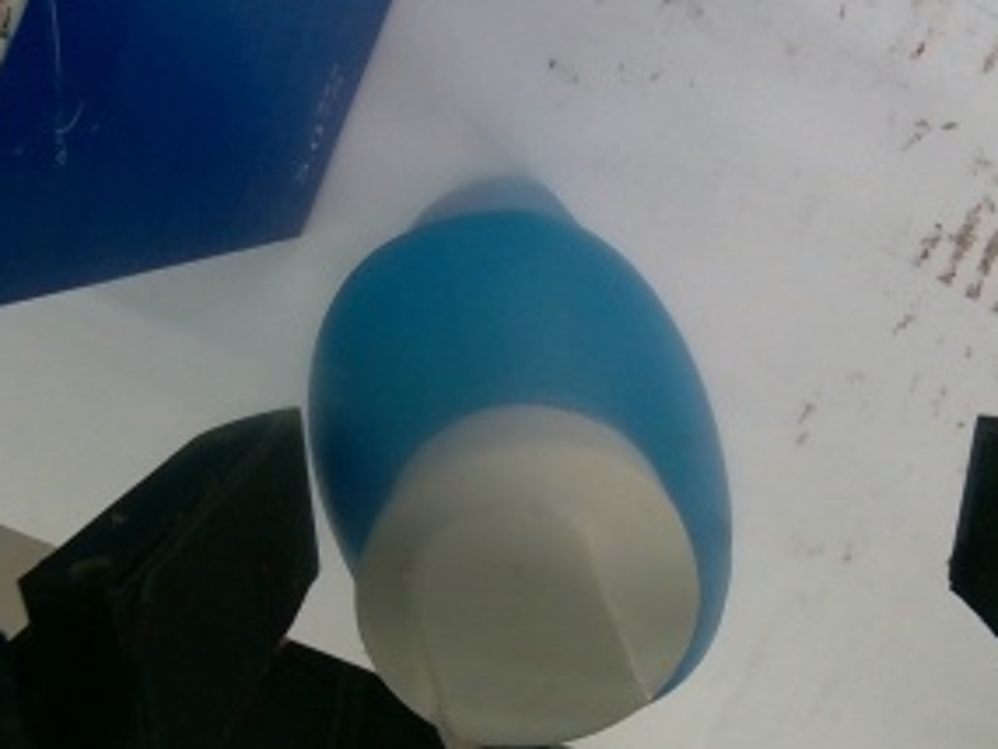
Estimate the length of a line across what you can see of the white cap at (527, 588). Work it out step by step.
Real span: about 3.2 cm
Edge pixels: (527, 407), (527, 743)
Apparent span = 743 - 407 = 336 px
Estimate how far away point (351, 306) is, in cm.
9.5
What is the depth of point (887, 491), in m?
0.284
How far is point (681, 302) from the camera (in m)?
0.258
